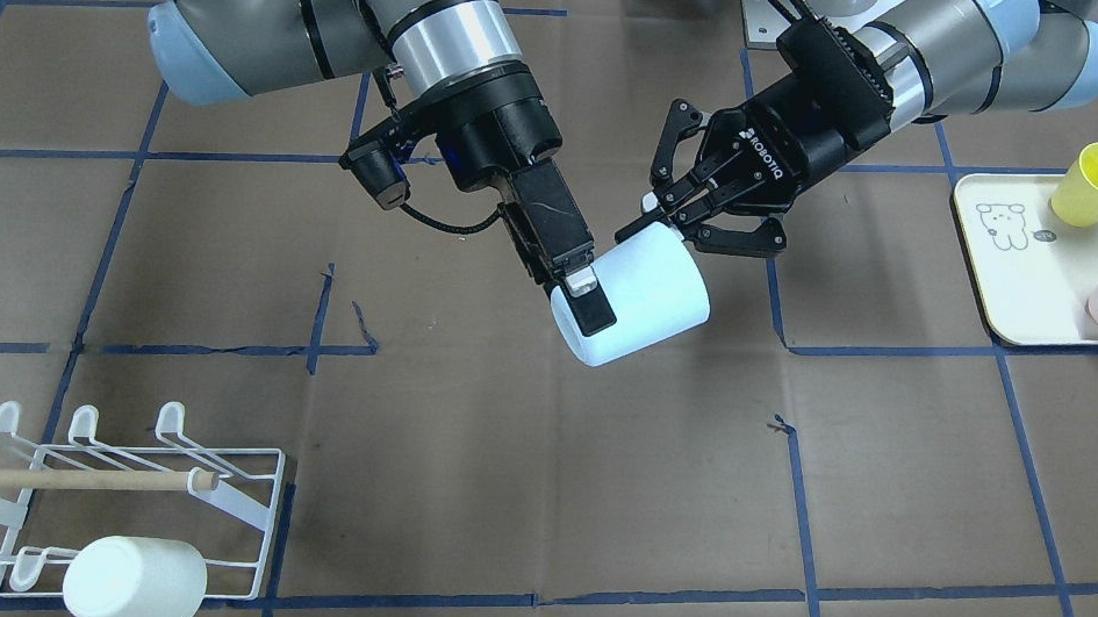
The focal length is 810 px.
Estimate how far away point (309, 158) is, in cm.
95.5
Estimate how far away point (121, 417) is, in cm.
79.7
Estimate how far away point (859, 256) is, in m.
0.933
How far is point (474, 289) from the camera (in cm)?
88.1
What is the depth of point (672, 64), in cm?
105.3
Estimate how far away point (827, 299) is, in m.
0.900
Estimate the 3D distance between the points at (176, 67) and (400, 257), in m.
0.371
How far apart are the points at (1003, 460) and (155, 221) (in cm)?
94.6
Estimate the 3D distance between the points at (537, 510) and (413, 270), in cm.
29.6
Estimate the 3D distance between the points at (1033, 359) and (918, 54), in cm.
48.5
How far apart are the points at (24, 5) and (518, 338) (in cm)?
80.5
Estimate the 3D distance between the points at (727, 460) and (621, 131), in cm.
41.4
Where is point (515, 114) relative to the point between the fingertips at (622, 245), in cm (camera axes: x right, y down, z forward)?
-6.6, -8.2, -4.9
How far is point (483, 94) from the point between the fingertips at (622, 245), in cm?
13.6
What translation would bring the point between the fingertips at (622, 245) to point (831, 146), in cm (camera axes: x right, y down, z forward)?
13.9, -6.6, -0.9
